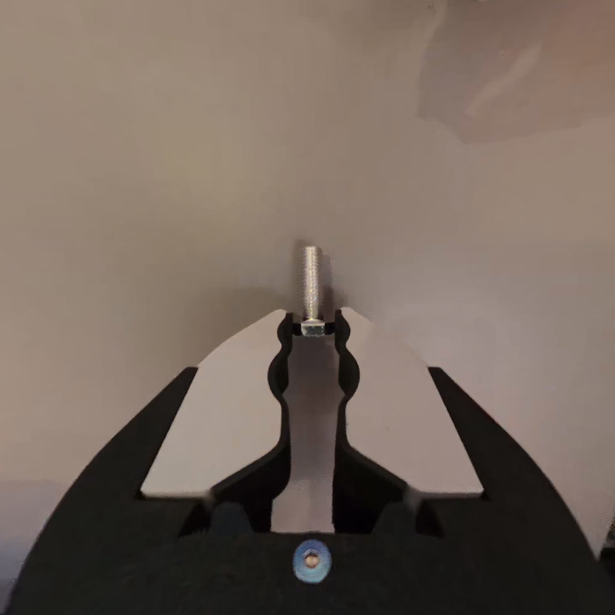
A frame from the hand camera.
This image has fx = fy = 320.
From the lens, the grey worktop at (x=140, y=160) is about 5.7 inches away.
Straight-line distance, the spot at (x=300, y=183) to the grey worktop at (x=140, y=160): 2.7 inches.
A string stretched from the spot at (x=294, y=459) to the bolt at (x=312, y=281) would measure 3.8 inches.
